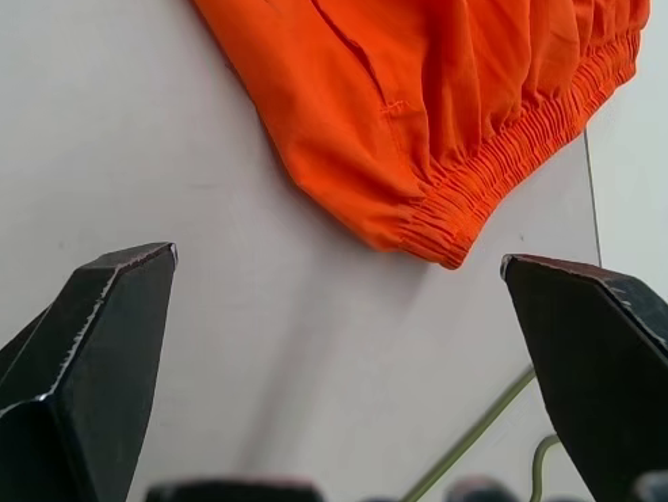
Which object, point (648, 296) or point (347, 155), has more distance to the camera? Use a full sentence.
Between point (347, 155) and point (648, 296), the one that lies farther from the camera is point (347, 155).

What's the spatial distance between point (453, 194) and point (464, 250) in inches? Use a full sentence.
A string stretched from point (453, 194) to point (464, 250) would measure 0.9 in.

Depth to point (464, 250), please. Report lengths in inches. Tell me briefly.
The camera sees point (464, 250) at a depth of 7.7 in.

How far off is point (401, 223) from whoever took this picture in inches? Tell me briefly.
Point (401, 223) sits 7.4 in from the camera.

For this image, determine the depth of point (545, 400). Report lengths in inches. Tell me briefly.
The photo places point (545, 400) at a depth of 3.7 in.

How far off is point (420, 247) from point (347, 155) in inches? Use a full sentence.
A string stretched from point (347, 155) to point (420, 247) would measure 1.7 in.

